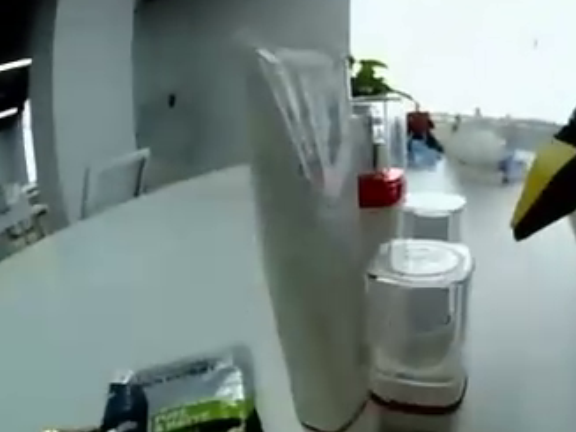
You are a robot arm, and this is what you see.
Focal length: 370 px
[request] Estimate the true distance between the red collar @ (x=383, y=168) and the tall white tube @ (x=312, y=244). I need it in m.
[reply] Roughly 0.06 m
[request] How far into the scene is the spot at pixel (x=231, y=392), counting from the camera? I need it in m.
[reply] Roughly 0.22 m
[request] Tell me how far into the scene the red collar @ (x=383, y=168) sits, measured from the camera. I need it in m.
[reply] Roughly 0.16 m
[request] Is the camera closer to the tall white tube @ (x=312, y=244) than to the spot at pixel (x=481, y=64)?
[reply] Yes
